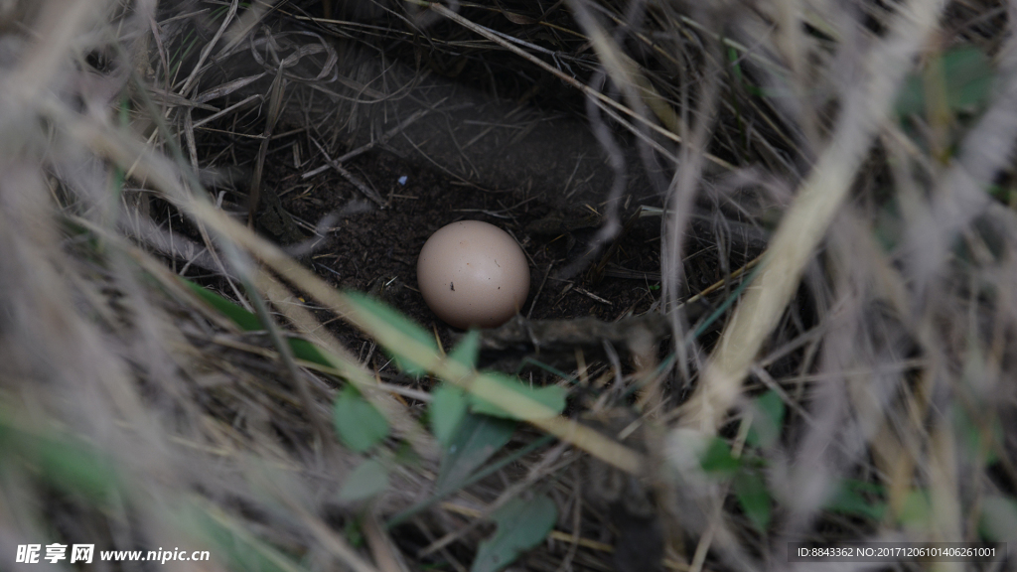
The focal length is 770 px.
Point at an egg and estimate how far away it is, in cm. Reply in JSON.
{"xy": [473, 275], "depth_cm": 29.4}
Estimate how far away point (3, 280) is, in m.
0.18
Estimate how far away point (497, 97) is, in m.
0.34
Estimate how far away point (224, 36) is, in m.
0.29
